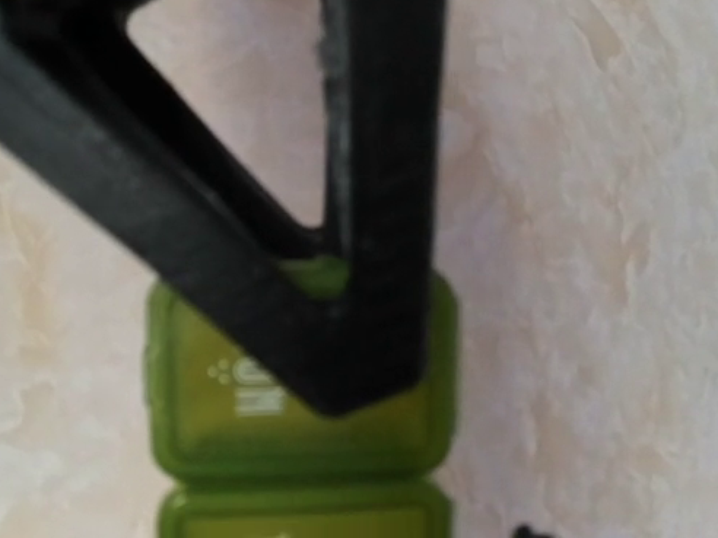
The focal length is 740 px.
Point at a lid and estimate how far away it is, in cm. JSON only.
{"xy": [413, 509], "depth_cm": 9.5}
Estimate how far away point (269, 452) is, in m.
0.095
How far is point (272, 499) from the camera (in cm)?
9.5
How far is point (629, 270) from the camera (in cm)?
32.5
